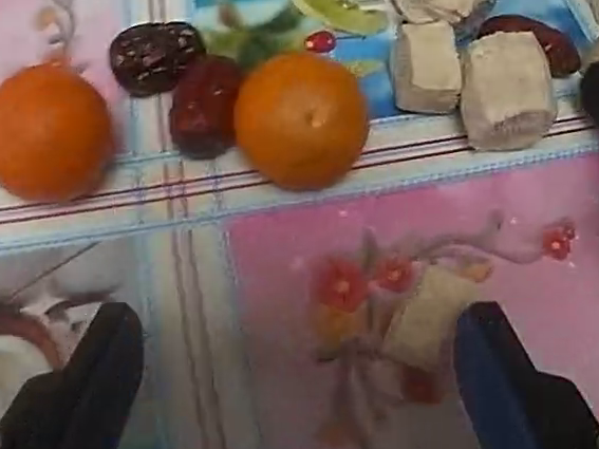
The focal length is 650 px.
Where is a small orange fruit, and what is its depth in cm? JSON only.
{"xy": [303, 122], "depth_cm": 14.2}
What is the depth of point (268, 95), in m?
0.143
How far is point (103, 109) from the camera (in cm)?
14.4
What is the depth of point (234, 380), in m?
0.131
